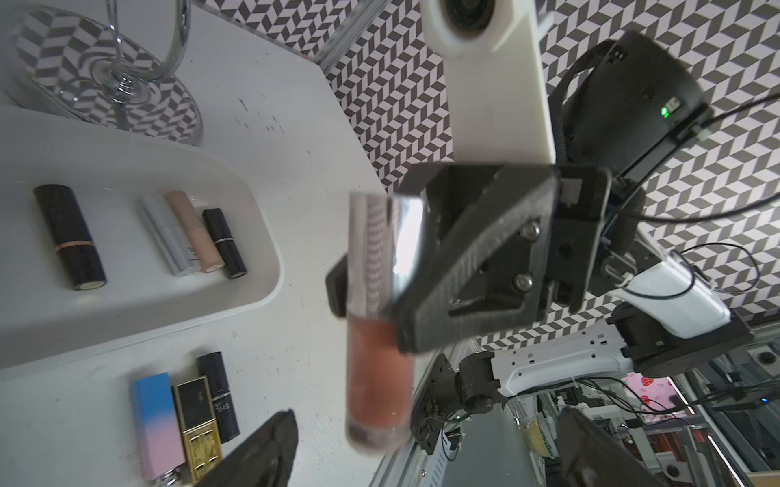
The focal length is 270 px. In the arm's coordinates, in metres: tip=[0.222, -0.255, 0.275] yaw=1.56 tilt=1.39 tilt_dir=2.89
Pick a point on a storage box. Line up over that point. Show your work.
Storage box: at (127, 324)
Where the gripper would land: below the image
Gap right in the image ≈ -0.076 m
Gap up in the image ≈ 0.102 m
Image right, in the arm's axes = (cos(yaw), sin(yaw)) = (cos(1.56), sin(1.56)) = (0.011, 1.000)
Image up, in the arm's axes = (-sin(yaw), cos(yaw)) = (-1.000, 0.011)
Move = gap right × image right + gap up × image up = -0.076 × (0.011, 1.000) + 0.102 × (-1.000, 0.011) = (-0.103, -0.075) m
Target = tip + move = (0.222, -0.255) + (-0.103, -0.075) = (0.119, -0.330) m
Distance to move = √((-0.103)² + (-0.075)²) = 0.127 m
Already lined up (within 0.02 m)? 0.127 ≥ 0.02, so no
